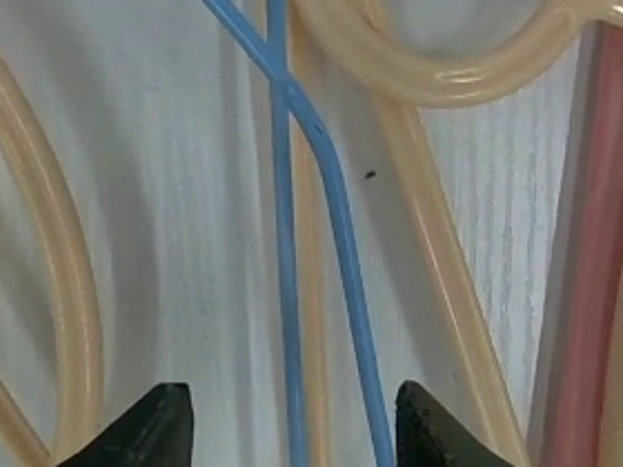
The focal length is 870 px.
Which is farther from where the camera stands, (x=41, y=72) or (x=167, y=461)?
(x=41, y=72)

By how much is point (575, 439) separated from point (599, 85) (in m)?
0.083

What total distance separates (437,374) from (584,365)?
35 mm

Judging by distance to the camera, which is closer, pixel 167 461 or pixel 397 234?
pixel 167 461

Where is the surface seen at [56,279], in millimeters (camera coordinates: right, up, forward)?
(-51, -9, 172)

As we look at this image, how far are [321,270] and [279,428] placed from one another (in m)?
0.040

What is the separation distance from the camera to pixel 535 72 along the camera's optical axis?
18.4 centimetres

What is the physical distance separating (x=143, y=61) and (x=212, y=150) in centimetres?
2.4

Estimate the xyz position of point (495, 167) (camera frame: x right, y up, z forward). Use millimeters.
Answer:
(42, 15, 204)

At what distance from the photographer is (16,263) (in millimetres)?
194

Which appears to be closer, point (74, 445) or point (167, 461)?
point (167, 461)

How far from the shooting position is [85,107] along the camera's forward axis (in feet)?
0.628

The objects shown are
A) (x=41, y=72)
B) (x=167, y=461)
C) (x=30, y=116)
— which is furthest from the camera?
(x=41, y=72)

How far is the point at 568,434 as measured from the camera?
209mm

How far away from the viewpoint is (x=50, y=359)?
197 mm

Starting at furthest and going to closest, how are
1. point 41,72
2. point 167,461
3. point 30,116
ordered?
point 41,72
point 30,116
point 167,461

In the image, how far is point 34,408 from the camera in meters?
0.199

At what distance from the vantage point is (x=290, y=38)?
18.8 centimetres

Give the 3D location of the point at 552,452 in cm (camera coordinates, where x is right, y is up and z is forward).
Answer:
(5.9, -5.4, 21.1)

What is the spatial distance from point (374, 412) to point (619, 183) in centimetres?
7.8

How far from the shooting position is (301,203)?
199 millimetres

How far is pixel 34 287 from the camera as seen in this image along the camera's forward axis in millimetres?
195

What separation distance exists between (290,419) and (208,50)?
0.087 m
